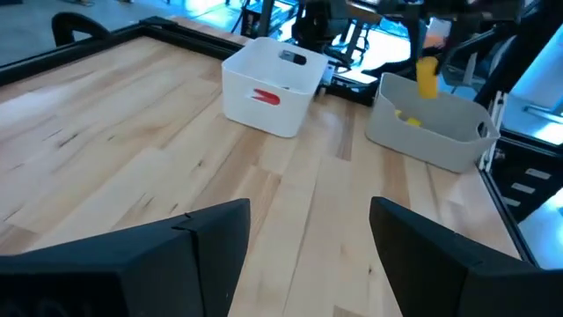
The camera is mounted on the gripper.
Q: Does the block lie left or right of the jaws?
A: right
Q: From the fingertips, how far forward (along the gripper axis) is the block? Use centimetres. Leave out the unit.
A: 35.7
